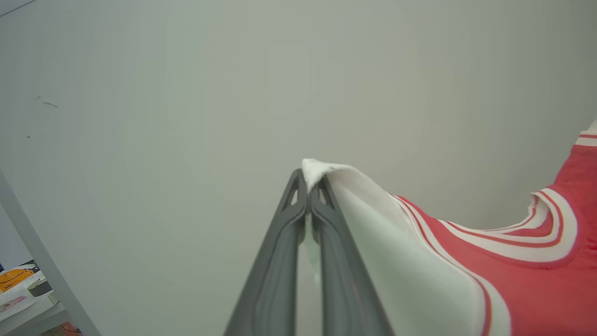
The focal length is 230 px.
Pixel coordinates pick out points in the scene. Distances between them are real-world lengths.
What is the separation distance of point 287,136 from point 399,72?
0.244m

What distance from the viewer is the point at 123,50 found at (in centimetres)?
34.4

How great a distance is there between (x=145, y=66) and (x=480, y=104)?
63.8 cm

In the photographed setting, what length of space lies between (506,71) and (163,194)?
2.400 ft

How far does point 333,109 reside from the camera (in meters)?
0.412

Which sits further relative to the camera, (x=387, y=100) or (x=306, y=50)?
(x=387, y=100)

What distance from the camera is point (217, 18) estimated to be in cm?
35.8

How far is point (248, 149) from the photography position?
39.3cm

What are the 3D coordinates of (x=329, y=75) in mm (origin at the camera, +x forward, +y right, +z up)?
(399, 56, 149)

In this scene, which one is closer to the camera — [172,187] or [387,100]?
[172,187]

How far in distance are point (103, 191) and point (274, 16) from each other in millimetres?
403

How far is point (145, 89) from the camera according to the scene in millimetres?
355

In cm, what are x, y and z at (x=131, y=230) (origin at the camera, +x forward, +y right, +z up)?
(38.4, -28.7, -12.3)

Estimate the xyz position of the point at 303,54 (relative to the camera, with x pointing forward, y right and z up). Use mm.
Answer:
(386, 11, 180)

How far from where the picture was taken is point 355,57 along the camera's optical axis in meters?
0.403

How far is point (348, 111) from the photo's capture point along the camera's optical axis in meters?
0.419

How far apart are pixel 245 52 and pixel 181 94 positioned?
12.3 cm

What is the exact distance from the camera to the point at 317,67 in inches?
15.49

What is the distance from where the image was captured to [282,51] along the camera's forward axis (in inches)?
14.94

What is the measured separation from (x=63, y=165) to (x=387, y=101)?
0.569 meters
